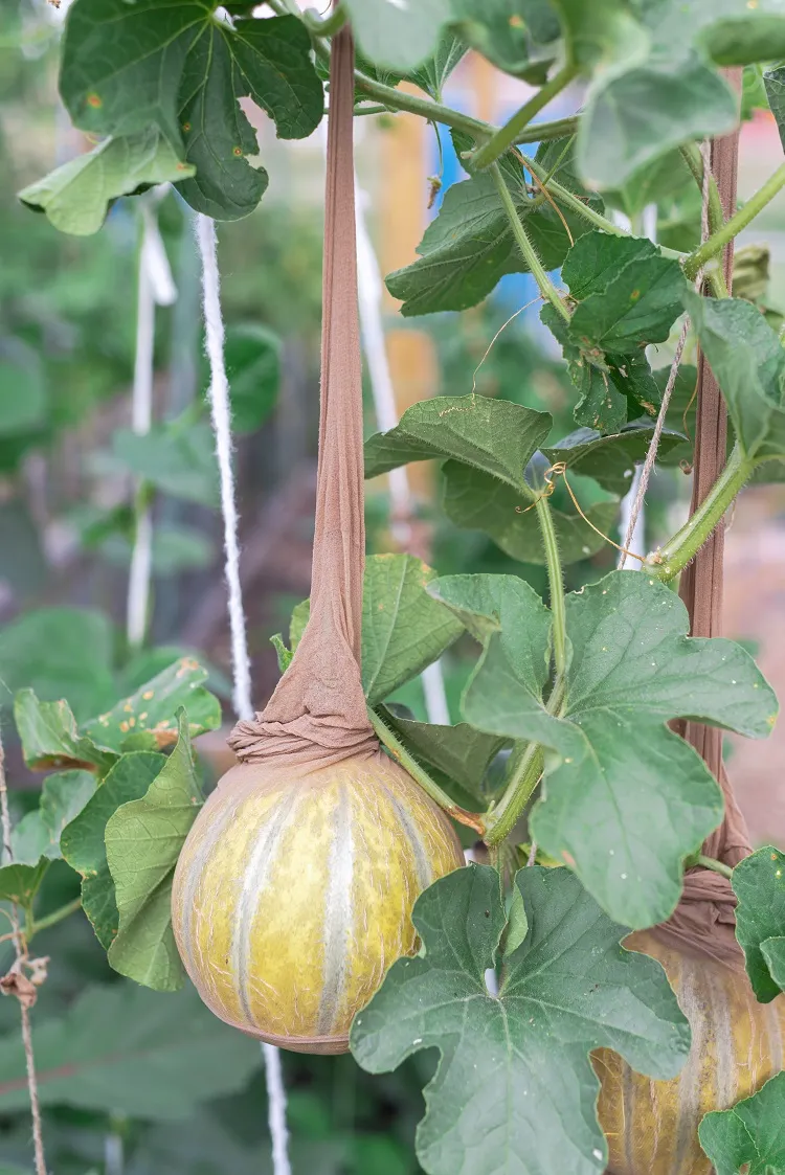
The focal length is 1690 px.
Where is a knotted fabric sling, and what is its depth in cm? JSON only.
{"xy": [335, 593], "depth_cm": 83.1}
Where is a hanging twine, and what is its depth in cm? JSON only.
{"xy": [675, 366], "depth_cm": 84.5}
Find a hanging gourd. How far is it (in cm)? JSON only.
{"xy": [313, 750], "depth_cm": 82.4}
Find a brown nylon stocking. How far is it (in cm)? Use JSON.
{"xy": [708, 605], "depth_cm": 87.6}
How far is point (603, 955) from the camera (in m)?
0.803
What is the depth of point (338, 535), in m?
0.829
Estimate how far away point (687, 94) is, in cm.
66.7
